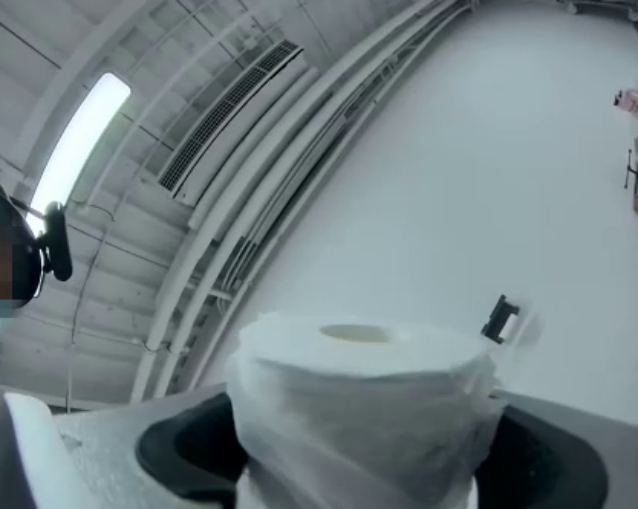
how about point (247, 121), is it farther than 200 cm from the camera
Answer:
no
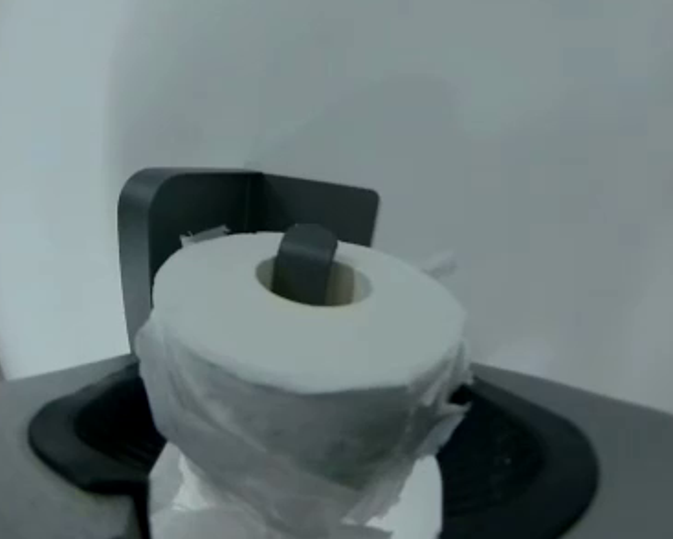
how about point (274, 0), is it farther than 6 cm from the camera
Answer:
yes
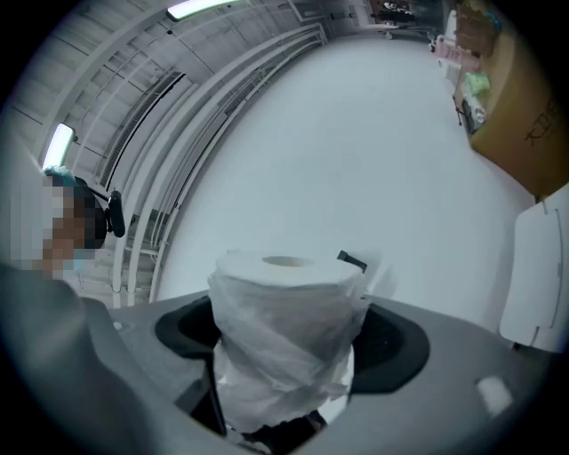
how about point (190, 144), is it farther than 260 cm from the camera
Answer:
no
